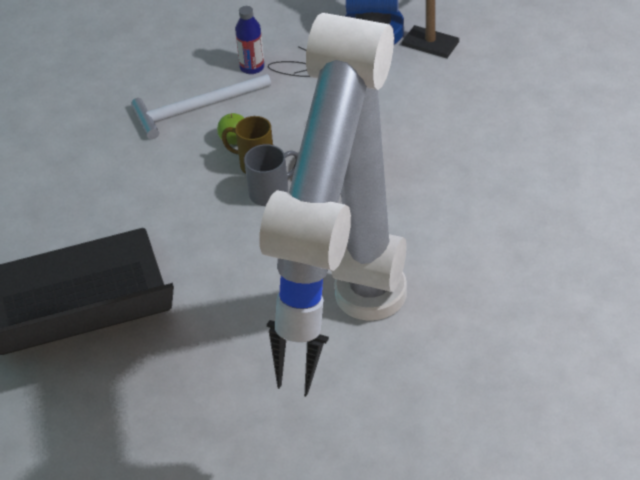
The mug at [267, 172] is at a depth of 2.92 metres.
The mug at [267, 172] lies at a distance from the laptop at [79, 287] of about 0.42 metres.
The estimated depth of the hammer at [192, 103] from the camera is 3.18 metres.
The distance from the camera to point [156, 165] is 3.08 metres.
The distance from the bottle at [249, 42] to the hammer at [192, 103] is 0.18 metres.
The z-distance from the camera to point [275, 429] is 2.60 metres.
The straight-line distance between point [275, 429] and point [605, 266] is 0.70 metres.
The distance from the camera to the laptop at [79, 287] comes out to 2.84 metres.
